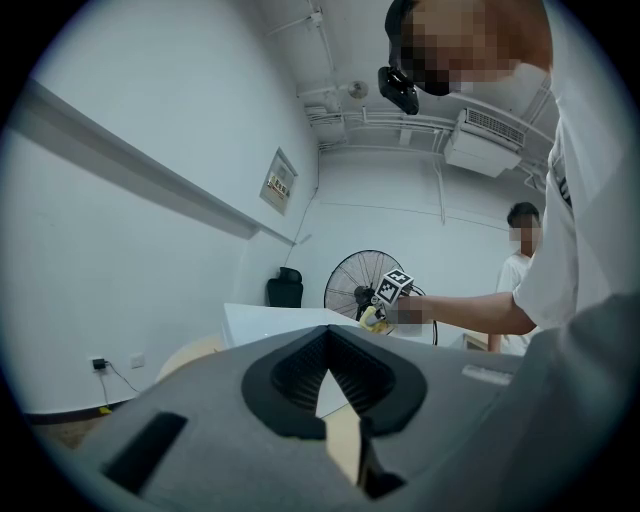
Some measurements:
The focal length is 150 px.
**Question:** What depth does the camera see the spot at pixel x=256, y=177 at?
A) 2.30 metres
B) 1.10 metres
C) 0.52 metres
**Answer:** B) 1.10 metres

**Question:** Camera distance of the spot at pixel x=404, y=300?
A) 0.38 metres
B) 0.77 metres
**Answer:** A) 0.38 metres

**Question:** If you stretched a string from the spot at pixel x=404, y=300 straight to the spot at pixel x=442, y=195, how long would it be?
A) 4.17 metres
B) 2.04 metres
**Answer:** B) 2.04 metres

